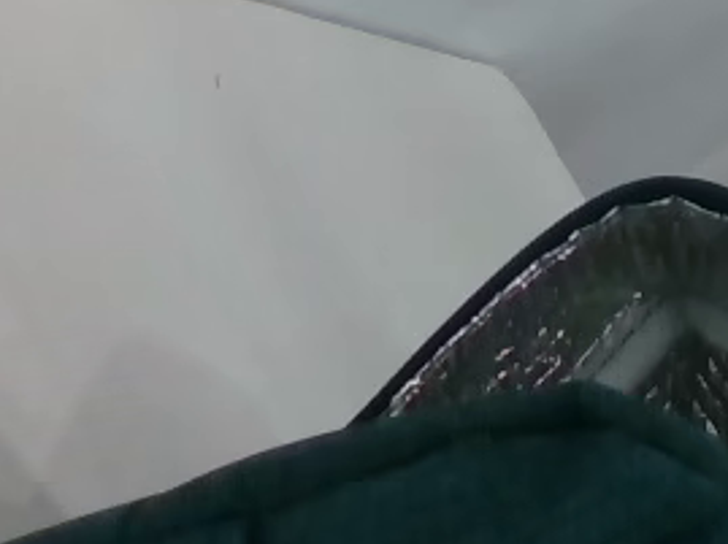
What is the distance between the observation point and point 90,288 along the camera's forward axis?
1.554ft

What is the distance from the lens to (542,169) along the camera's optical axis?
846 mm

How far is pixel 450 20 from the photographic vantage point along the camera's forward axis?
2.528 ft

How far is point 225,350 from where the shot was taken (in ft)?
1.684

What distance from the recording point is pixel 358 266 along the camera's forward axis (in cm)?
62.2

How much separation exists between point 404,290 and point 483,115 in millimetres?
200

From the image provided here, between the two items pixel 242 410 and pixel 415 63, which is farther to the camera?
pixel 415 63

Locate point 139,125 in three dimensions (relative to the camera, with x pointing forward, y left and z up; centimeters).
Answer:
(54.7, 7.3, 4.8)

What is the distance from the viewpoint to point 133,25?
1.904ft

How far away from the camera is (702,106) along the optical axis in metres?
1.122

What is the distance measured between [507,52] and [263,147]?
27.1 centimetres

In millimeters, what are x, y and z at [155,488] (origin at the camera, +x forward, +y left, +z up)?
(446, 55, -58)

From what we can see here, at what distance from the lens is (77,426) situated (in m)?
0.434

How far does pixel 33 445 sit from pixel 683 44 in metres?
0.642

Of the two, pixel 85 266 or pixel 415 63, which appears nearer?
pixel 85 266

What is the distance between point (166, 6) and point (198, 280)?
132 millimetres

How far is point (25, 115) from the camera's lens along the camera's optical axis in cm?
49.7

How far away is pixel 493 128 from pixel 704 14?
19.4cm

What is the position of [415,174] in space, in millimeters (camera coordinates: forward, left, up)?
(712, -22, 42)

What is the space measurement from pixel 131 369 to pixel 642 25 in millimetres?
515
